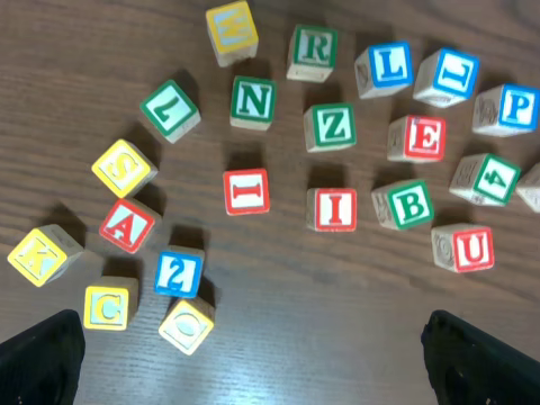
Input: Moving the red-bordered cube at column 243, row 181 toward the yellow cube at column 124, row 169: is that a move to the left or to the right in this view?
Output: left
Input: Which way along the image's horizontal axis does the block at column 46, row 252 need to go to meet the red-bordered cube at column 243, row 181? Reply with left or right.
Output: right
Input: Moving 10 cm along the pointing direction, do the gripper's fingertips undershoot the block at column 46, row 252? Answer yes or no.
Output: yes
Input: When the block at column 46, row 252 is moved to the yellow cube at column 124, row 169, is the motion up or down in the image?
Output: up
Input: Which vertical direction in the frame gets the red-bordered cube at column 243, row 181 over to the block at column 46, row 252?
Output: down
